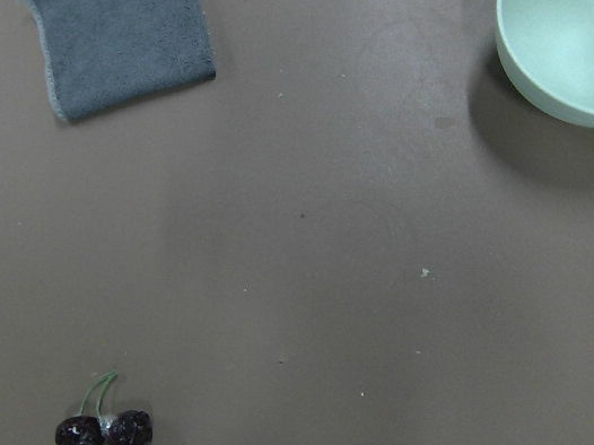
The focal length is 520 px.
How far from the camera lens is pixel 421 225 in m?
0.338

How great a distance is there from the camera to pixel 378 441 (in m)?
0.314

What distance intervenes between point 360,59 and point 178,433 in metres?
0.277

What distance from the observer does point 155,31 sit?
380 millimetres

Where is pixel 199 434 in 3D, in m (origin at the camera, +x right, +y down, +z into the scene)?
(-0.061, 0.132, 0.326)

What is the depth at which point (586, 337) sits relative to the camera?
0.314 m

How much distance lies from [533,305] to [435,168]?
10.3 centimetres

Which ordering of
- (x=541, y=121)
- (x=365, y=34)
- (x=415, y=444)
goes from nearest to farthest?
1. (x=415, y=444)
2. (x=541, y=121)
3. (x=365, y=34)

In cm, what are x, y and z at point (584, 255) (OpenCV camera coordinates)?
(17.5, 2.0, 32.3)

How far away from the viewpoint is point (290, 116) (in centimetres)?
36.4

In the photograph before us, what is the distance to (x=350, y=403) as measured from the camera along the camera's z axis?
320 millimetres

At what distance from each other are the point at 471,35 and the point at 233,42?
0.552 feet

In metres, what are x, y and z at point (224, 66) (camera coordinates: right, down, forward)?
(-0.053, -0.114, 0.378)

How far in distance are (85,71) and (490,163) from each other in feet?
0.957

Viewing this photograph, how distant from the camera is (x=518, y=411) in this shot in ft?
1.013

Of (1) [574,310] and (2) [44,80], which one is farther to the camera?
(2) [44,80]

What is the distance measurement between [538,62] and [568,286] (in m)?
0.143

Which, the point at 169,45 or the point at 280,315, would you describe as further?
the point at 169,45

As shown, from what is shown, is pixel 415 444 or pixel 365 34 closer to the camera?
pixel 415 444

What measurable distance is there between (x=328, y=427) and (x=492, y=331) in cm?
11.5

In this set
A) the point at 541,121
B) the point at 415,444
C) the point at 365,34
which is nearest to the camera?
the point at 415,444

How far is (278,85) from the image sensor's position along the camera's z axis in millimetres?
370

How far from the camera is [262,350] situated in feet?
1.090
